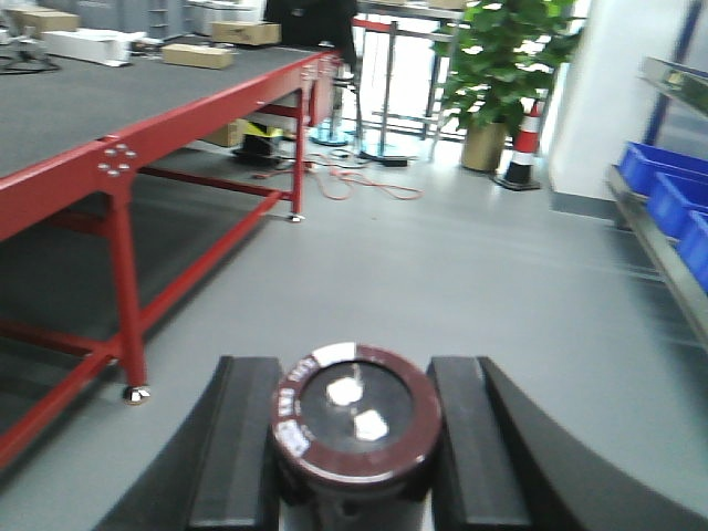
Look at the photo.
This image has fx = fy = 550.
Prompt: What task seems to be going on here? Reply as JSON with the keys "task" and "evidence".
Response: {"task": "unclear, possibly moving through or viewing a workspace", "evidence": "the gripper is facing an open stretch of floor and nothing is clearly being handled"}

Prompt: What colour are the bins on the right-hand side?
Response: Blue

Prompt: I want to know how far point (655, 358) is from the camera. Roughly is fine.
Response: 1.9 m from the camera.

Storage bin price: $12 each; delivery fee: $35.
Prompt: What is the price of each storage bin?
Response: $12

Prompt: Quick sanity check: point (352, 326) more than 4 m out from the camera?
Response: no

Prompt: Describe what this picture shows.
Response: It shows an indoor workspace with a grey floor, a long table on a metal frame to the left, storage racks to the right, and a leafy potted plant next to a traffic cone at the back, with part of a gripper in the foreground.

